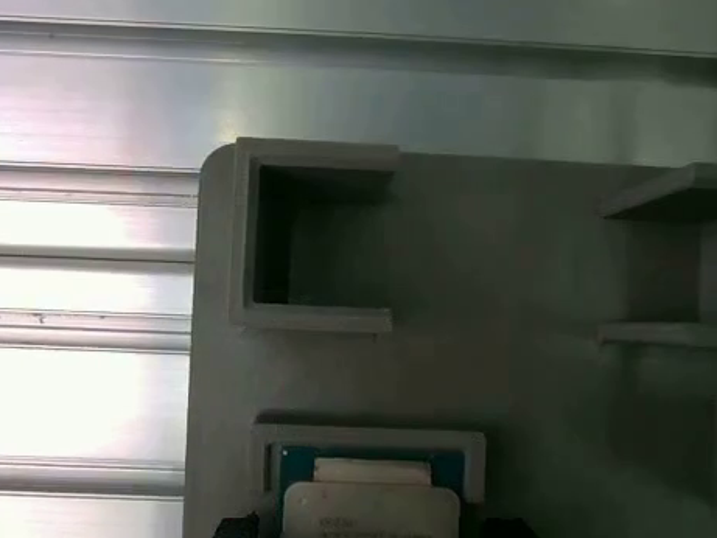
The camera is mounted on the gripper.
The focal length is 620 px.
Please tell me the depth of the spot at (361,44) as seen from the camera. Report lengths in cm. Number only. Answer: 17.3
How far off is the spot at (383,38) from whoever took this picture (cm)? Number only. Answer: 17.2
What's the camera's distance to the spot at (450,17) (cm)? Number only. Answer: 17.4
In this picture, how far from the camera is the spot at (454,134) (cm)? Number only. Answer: 17.1
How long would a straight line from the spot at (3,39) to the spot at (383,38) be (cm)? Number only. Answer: 10.4
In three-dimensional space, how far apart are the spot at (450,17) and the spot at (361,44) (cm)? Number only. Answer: 2.5
